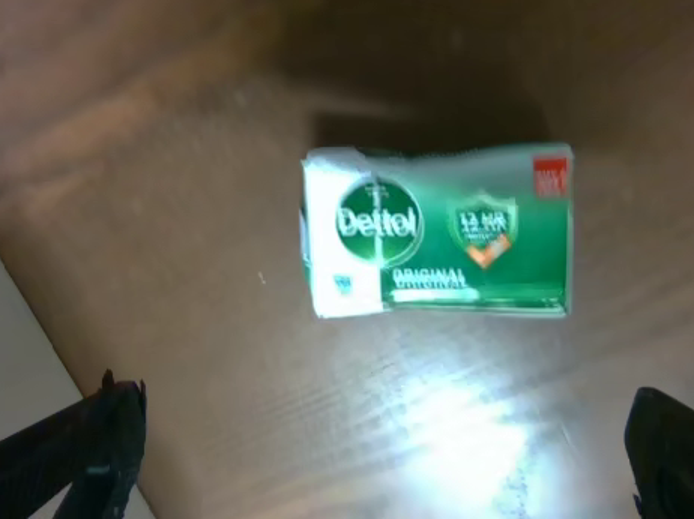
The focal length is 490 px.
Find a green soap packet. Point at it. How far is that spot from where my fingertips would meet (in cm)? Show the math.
Where the fingertips would meet: pixel (383, 425), depth ≈ 9.5 cm
Green soap packet: pixel (436, 230), depth ≈ 15.3 cm
Forward = object depth - fingertip depth = 15.3 - 9.5 = 5.8 cm
Right of the fingertips ≈ 1.6 cm
Down from the fingertips ≈ -4.0 cm
Total distance = √(forward² + right² + down²) = √(5.8² + 1.6² + (-4.0)²) = 7.2 cm
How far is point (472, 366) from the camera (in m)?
0.194
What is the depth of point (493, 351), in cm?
19.2
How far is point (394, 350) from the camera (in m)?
0.196
